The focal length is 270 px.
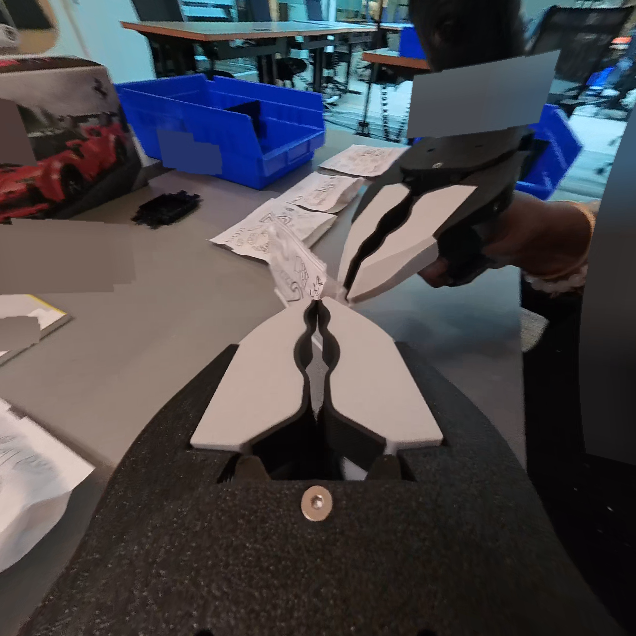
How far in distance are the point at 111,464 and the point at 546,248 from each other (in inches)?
13.83

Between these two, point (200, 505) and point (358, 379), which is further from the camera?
point (358, 379)

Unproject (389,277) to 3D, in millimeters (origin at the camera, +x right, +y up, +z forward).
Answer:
(39, 22, 146)

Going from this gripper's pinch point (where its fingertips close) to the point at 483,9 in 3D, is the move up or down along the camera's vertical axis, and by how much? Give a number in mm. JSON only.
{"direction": "up", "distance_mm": 136}

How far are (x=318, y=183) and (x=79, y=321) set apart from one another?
0.388 metres

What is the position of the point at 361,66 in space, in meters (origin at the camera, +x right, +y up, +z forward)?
(0.748, 4.328, 4.585)

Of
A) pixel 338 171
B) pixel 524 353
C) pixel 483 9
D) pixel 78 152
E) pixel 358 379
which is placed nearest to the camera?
pixel 358 379

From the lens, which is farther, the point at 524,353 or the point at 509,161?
the point at 524,353

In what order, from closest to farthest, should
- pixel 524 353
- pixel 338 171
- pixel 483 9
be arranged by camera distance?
pixel 483 9 < pixel 524 353 < pixel 338 171

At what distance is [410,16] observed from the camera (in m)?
0.141

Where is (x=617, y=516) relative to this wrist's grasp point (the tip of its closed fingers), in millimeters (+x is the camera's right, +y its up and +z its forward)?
(166, -118, 3)

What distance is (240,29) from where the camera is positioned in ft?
6.998

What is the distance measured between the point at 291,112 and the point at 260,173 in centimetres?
20.9

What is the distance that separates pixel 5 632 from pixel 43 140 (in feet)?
1.374

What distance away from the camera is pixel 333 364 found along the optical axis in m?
0.103

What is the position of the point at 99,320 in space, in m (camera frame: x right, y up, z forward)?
(-0.200, -0.003, 0.244)

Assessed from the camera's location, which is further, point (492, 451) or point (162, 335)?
point (162, 335)

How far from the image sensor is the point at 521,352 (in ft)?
0.813

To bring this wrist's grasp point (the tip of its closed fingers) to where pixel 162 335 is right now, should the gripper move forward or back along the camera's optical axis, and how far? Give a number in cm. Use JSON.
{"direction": "forward", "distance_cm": 9.3}

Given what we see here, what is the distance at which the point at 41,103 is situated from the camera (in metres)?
0.286

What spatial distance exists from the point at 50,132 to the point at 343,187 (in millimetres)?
362

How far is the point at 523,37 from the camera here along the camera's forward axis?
0.456 feet

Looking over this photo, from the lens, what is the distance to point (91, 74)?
313 millimetres

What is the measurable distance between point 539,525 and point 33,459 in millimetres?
231

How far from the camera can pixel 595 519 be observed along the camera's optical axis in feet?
0.494

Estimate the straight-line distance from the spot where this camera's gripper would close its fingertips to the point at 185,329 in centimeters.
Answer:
15.7

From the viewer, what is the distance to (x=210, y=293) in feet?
0.902
